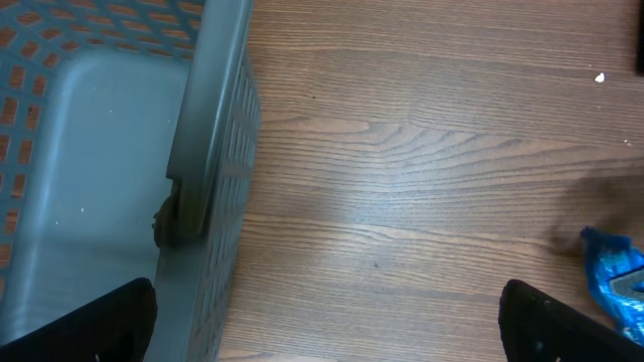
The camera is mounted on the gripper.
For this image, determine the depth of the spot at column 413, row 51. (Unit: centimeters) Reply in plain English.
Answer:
In camera coordinates, the spot at column 413, row 51 has a depth of 40.1 centimetres.
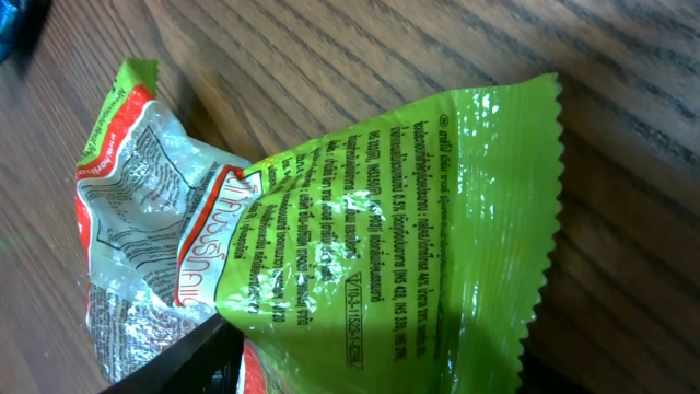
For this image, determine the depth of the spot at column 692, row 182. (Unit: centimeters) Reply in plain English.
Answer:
In camera coordinates, the spot at column 692, row 182 has a depth of 7.0 centimetres.
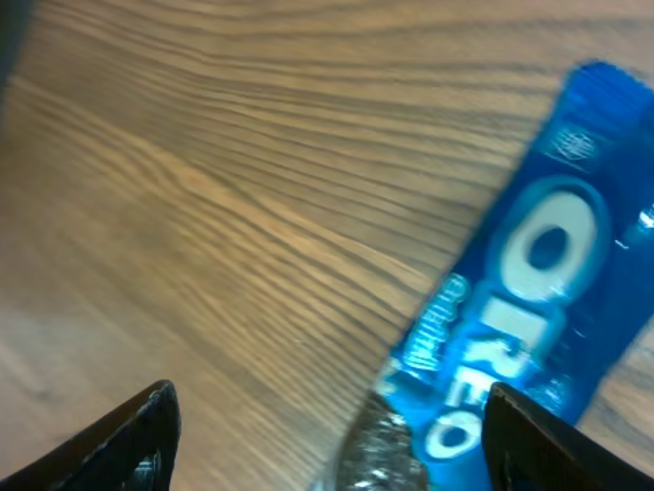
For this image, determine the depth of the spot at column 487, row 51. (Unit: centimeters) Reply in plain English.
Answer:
In camera coordinates, the spot at column 487, row 51 has a depth of 15.4 centimetres.
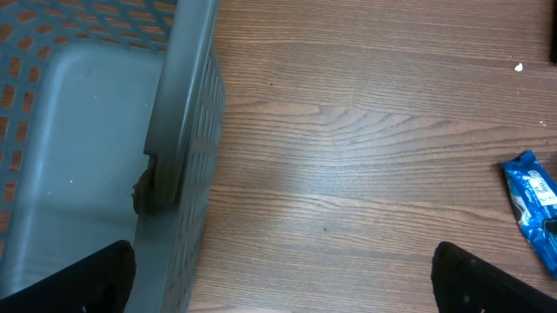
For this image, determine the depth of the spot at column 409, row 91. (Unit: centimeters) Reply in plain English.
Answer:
In camera coordinates, the spot at column 409, row 91 has a depth of 40.0 centimetres.
